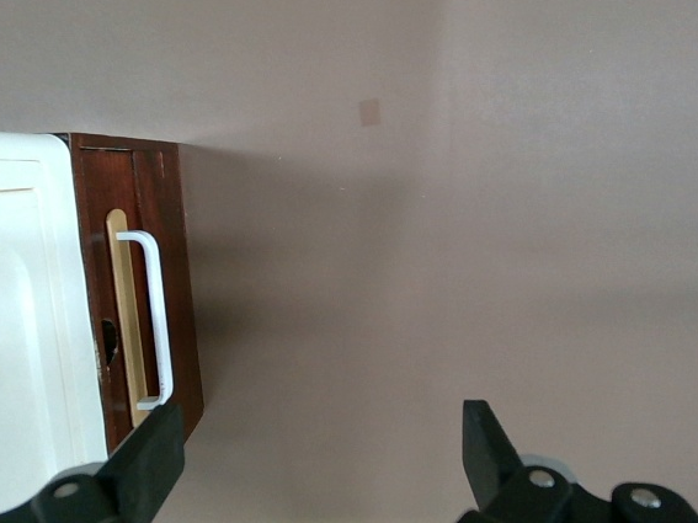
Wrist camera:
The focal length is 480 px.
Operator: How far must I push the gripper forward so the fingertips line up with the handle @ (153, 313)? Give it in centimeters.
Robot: 26.6
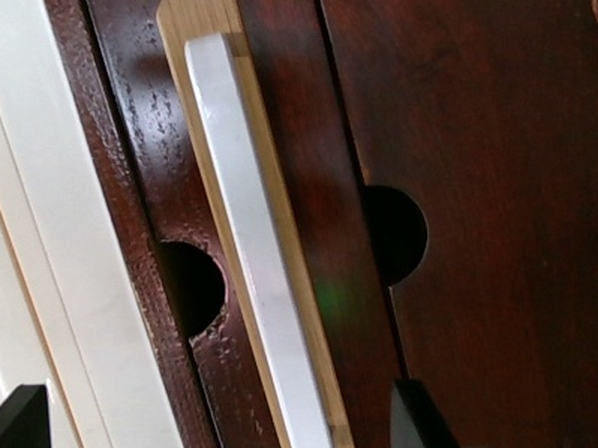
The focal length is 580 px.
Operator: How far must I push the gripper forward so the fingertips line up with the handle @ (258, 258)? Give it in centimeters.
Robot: 3.2
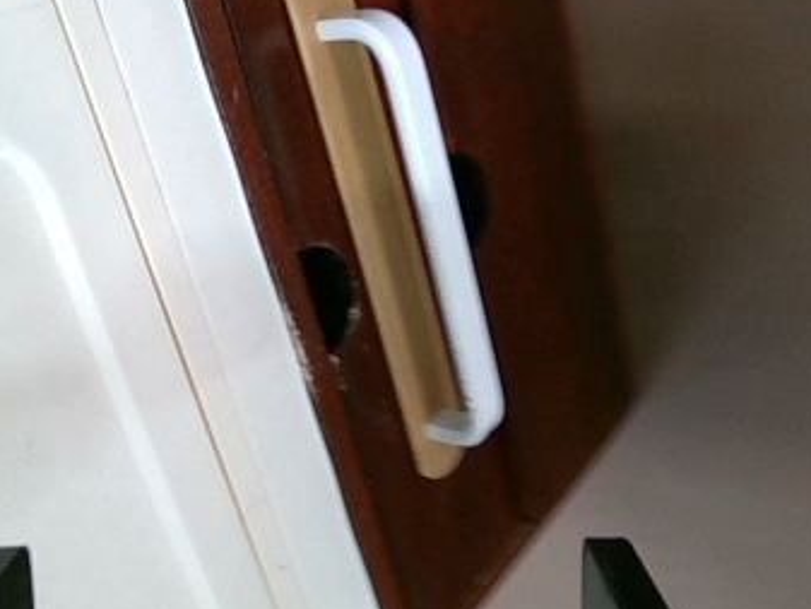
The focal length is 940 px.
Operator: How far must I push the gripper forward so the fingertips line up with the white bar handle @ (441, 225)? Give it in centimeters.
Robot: 16.2
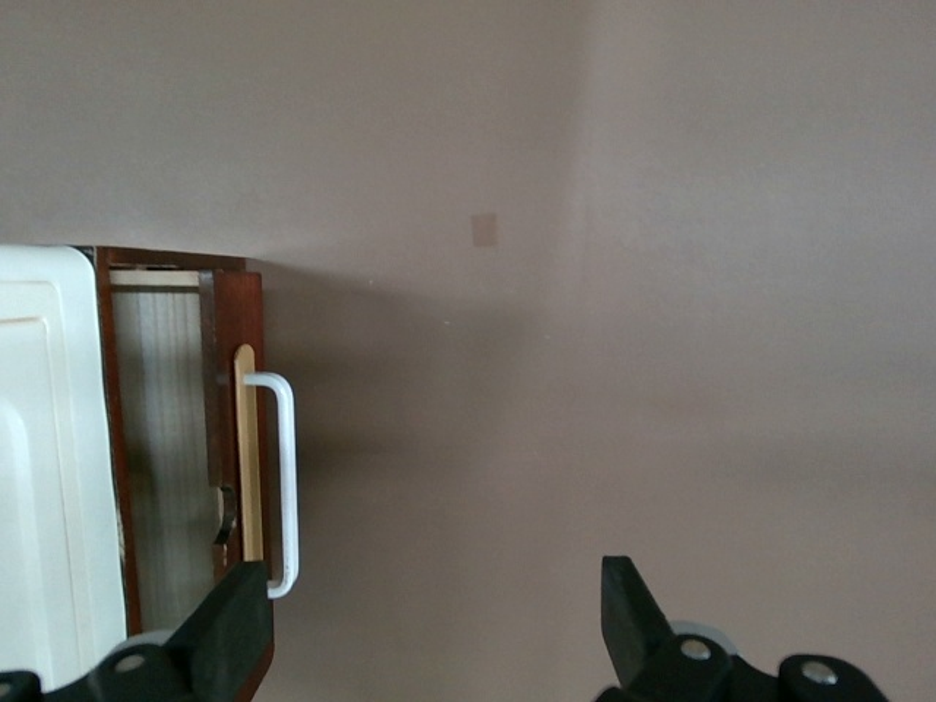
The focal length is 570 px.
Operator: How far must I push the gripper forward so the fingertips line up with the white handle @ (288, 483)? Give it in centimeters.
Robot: 24.4
